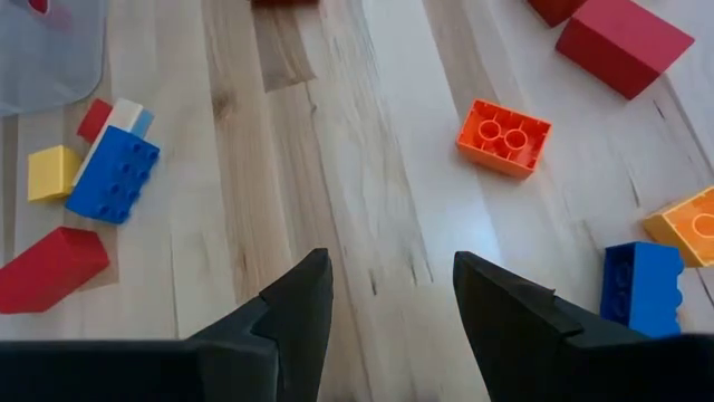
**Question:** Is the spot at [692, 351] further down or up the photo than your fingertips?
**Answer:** down

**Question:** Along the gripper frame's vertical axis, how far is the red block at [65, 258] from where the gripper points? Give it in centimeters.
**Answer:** down 6cm

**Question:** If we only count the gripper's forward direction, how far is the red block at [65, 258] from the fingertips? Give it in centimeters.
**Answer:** about 12cm

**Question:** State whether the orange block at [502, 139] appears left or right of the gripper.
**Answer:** right

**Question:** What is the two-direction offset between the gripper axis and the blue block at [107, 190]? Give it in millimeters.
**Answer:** left 186mm, down 24mm

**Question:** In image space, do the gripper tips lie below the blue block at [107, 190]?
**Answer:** yes

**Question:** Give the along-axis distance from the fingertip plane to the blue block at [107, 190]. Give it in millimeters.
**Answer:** about 139mm

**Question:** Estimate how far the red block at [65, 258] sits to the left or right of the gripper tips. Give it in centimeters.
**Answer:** left 21cm

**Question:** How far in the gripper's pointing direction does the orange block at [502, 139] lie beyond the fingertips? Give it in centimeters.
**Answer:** about 12cm

